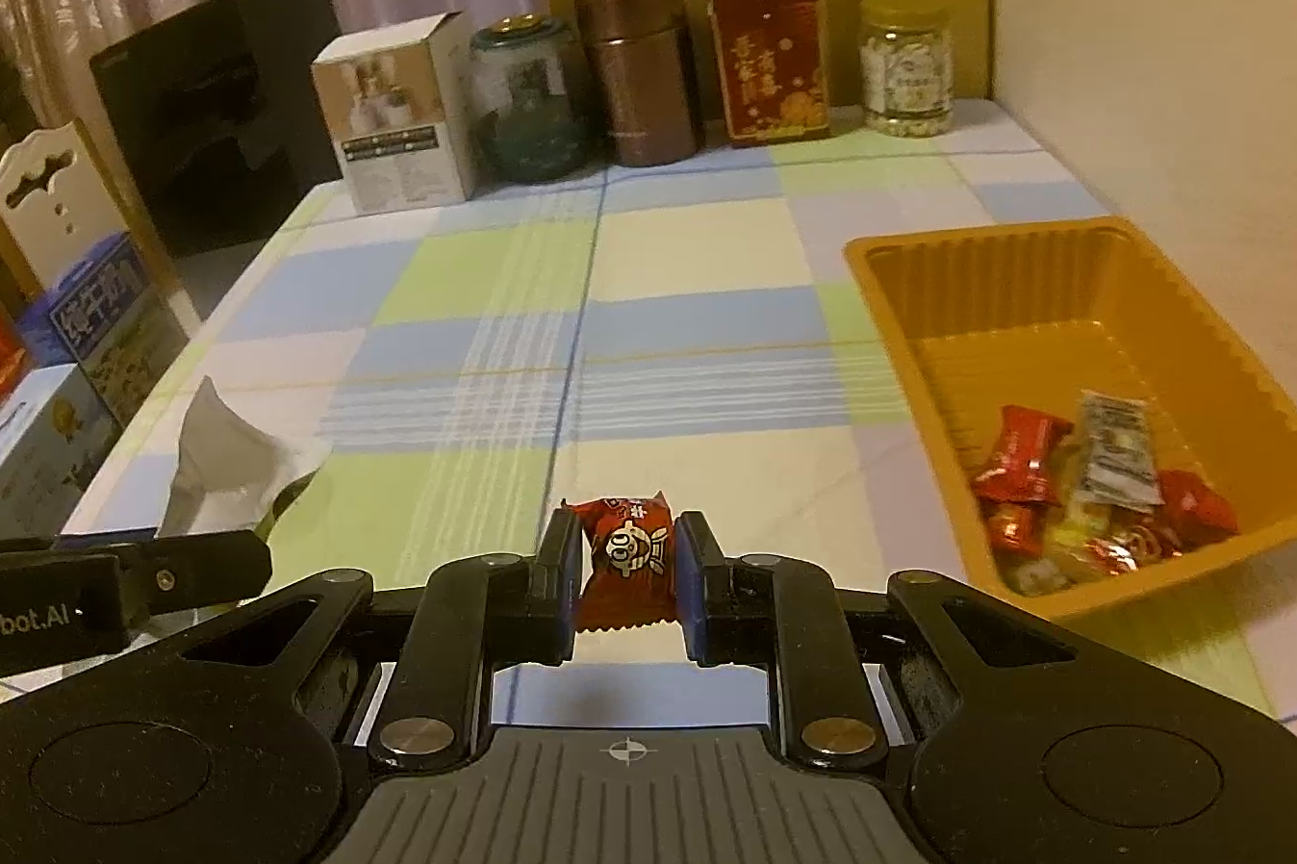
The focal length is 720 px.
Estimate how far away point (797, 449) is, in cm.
38.7
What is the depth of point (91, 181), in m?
1.253
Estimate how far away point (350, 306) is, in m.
0.596
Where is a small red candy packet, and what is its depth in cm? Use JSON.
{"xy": [630, 587], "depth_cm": 12.8}
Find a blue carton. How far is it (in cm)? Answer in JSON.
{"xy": [107, 321], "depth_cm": 84.5}
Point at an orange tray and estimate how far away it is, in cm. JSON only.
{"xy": [1015, 313], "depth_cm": 42.1}
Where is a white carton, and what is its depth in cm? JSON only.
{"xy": [390, 88], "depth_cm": 64.9}
